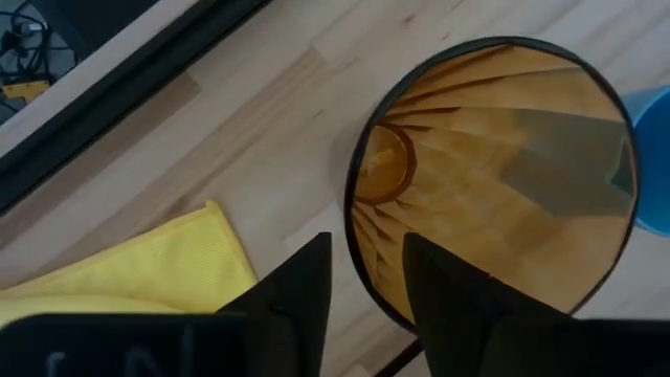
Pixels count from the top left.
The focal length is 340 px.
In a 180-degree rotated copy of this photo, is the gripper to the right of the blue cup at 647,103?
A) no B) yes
B
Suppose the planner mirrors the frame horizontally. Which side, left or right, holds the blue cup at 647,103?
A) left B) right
A
